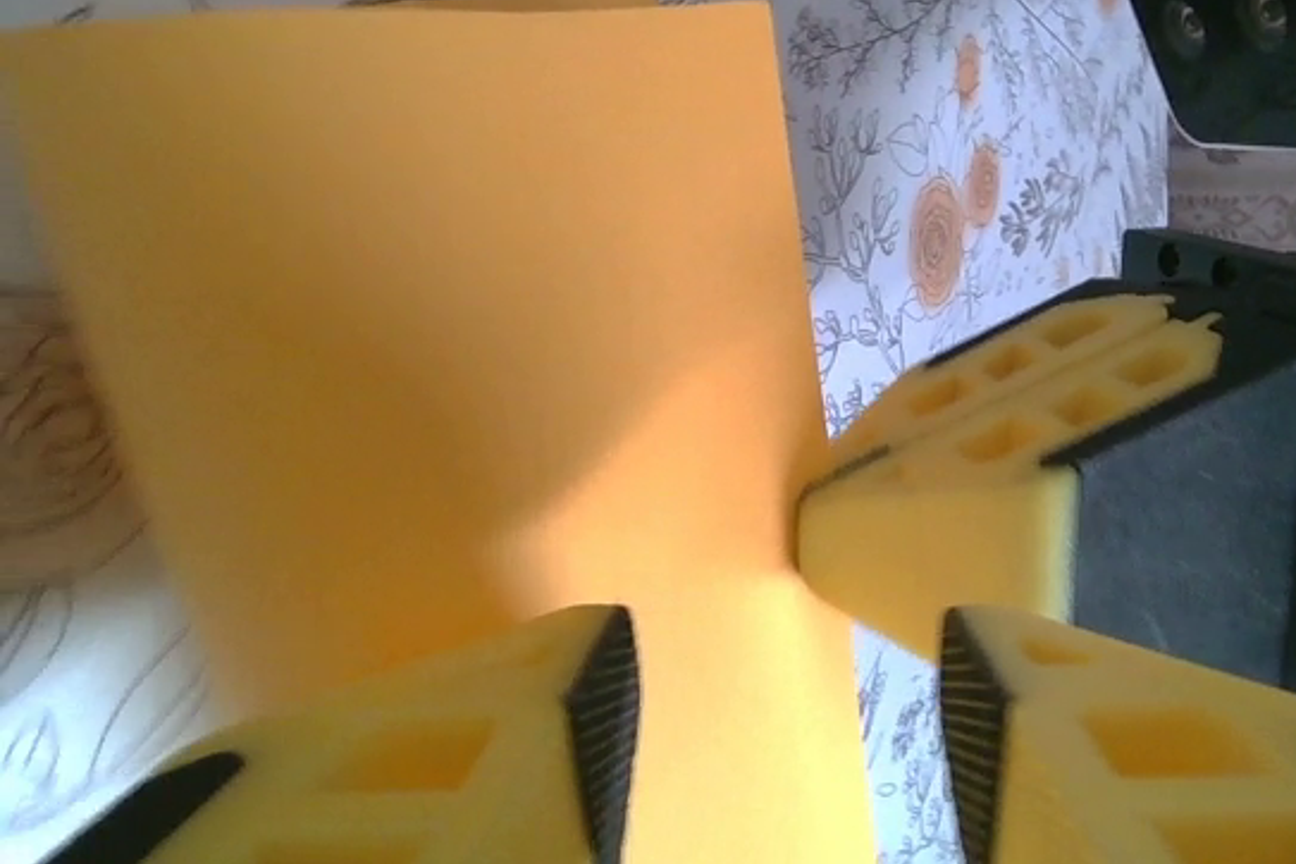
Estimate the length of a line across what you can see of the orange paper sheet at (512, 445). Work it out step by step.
True size: about 8.5 cm
Opposite edges: (141, 490), (819, 408)
Size in pixels = sqrt((819 - 141)^2 + (490 - 408)^2) = 683 px
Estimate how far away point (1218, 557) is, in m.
0.118
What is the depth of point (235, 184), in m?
0.091
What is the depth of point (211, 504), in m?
0.096
